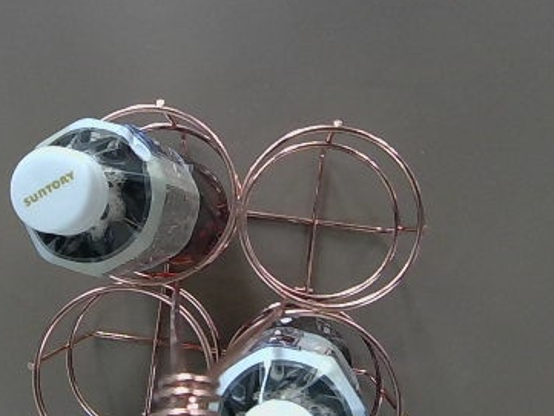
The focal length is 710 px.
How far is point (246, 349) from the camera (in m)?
0.305
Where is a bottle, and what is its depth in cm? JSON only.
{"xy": [106, 201], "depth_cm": 26.2}
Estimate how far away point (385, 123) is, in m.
0.450
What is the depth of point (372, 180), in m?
0.448
